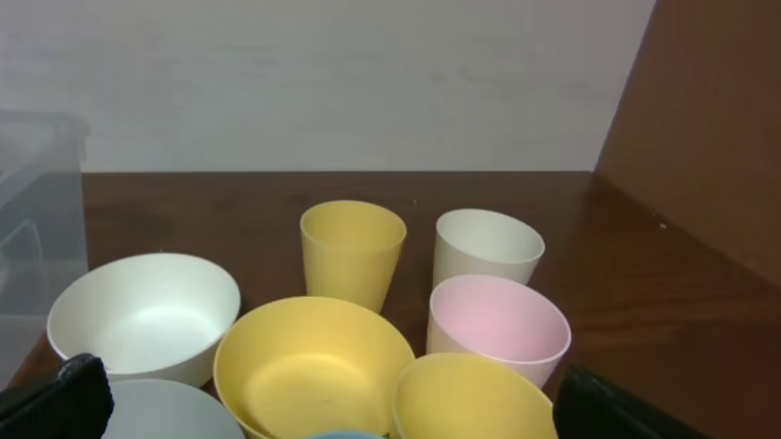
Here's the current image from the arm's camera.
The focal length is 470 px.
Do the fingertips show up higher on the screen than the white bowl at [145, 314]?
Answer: no
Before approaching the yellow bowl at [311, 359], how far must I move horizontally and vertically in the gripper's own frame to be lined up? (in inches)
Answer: left 0.4 and down 6.0
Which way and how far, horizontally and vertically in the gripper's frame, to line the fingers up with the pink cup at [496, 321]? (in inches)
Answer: right 4.4 and down 4.4
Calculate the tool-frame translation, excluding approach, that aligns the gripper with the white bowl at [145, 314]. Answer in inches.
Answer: left 5.5 and down 5.4
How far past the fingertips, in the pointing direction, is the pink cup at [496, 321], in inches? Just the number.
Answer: 7.2
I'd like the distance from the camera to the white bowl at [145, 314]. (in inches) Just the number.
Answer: 14.0
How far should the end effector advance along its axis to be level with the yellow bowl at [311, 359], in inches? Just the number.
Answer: 7.6
